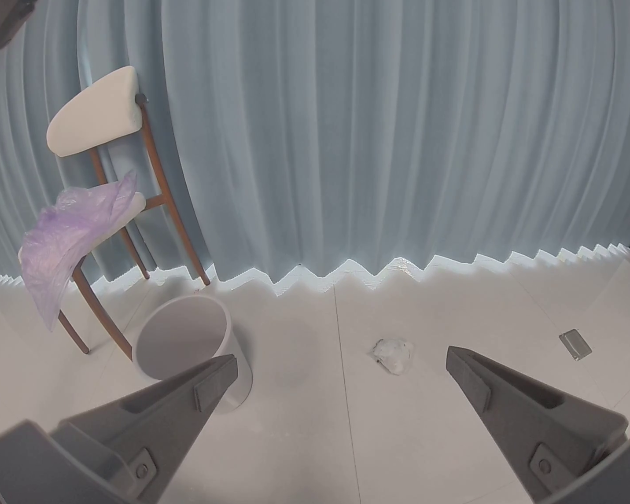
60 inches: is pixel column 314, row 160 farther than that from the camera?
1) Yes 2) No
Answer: 2
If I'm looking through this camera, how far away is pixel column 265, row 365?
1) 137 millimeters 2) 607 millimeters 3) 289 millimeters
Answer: 2
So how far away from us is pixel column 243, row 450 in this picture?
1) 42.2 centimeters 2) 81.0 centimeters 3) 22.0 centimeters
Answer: 1
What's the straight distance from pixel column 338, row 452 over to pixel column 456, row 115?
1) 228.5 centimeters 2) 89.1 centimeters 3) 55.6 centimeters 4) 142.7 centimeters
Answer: 2
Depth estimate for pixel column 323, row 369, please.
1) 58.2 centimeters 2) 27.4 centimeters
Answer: 1
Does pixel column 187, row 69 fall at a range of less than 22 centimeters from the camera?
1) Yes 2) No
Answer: 2
